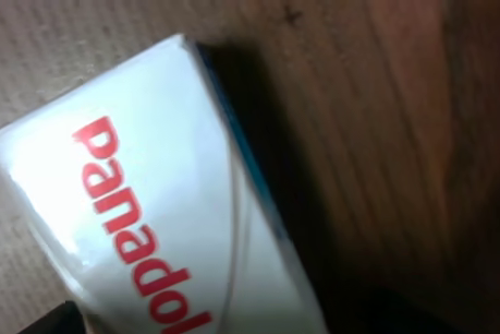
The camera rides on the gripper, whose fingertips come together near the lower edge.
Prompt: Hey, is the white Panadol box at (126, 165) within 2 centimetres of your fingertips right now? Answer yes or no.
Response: no

